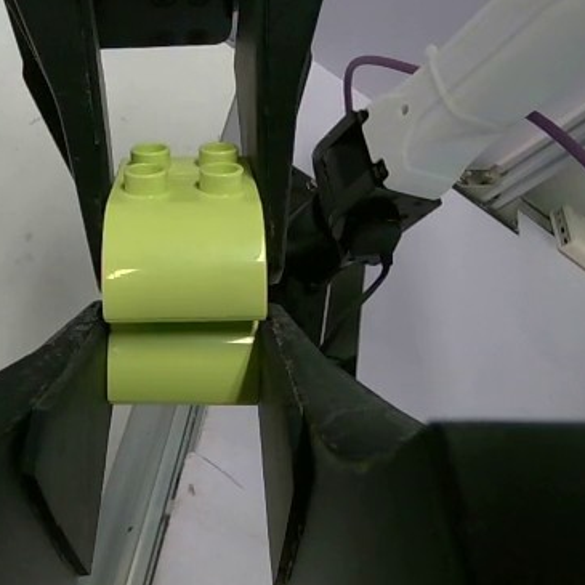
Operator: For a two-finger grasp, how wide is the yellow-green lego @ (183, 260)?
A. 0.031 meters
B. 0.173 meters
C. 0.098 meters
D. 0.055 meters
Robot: A.
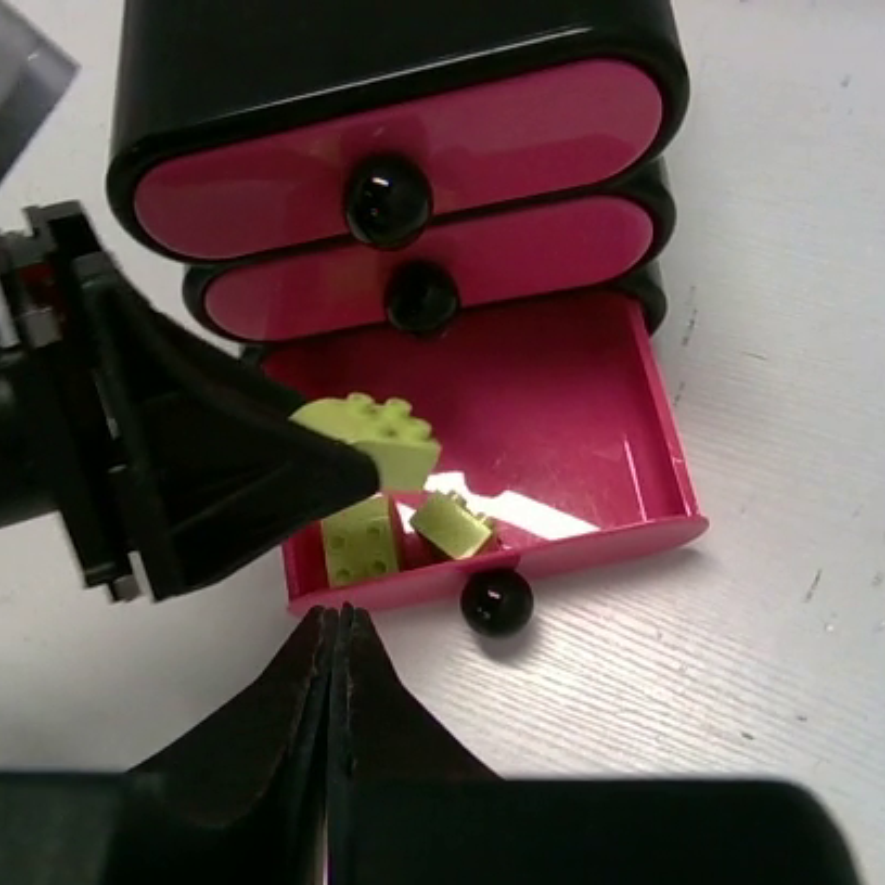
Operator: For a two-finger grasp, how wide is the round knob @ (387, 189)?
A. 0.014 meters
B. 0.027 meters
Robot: B.
